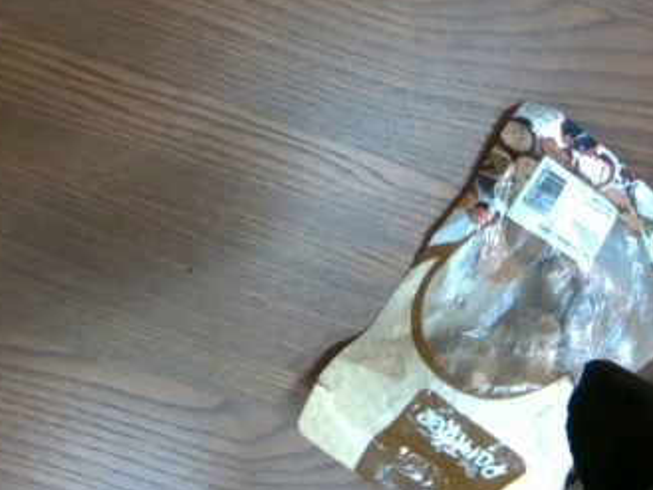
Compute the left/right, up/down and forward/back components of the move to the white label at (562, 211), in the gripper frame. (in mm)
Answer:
right by 164 millimetres, down by 104 millimetres and forward by 228 millimetres
